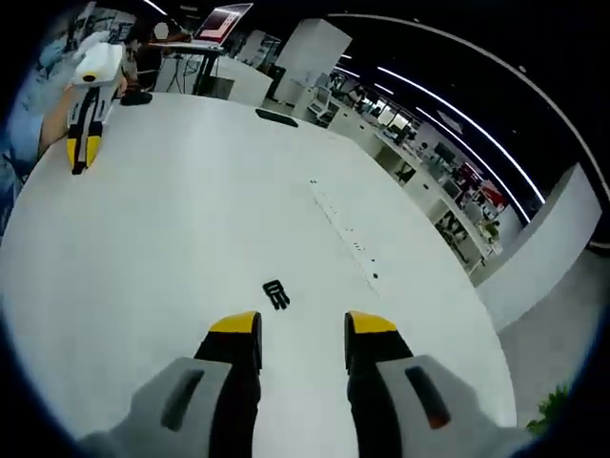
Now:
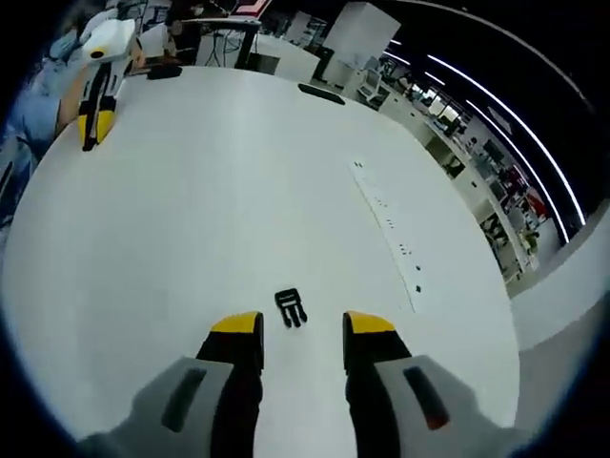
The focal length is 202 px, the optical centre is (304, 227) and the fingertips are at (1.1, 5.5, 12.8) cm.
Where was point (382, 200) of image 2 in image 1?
[338, 209]
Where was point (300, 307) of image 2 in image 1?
[284, 295]
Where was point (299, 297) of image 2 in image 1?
[281, 286]
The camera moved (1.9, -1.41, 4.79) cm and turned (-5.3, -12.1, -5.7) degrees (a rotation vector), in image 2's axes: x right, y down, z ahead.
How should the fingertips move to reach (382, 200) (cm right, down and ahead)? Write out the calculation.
Match in image 1: (338, 209)
Lens distortion: small
Corrected for the turn = (338, 209) rotated by (5.3, 12.1, 5.7) degrees = (388, 194)
Disparity in x = 388 - 382 = 6 px, too small to triangulate
Depth by eye ~ 29.7 cm
Right of the camera ~ 12.3 cm
Down from the camera ~ -4.2 cm
From the fingertips = (right, down, depth) - fingertips = (12.3, -4.2, 29.7) - (1.1, 5.5, 12.8) = (11.2, -9.7, 16.9) cm
Is that point where the fingertips would close? no
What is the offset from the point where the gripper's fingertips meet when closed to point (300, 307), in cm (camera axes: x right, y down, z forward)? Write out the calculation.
Match in image 1: (284, 295)
Lens distortion: small
Corrected for the turn = (284, 295) rotated by (5.3, 12.1, 5.7) degrees = (321, 274)
Disparity in y = 274 - 307 = -33 px
Pixels from centre = 274 - 227 = 47 px
Depth = (focal length * move down - pixels from centre * move ahead) / disparity = (202 * (-1.41) - 47 * 4.79) / (-33) = (-284.82 - 225.13) / (-33) = -509.95 / (-33) = 15.5 cm
Right of the camera ~ -0.3 cm
Down from the camera ~ 6.5 cm
From the fingertips = (right, down, depth) - fingertips = (-0.3, 6.5, 15.5) - (1.1, 5.5, 12.8) = (-1.4, 1.0, 2.7) cm
Is that point where the fingertips would close? no
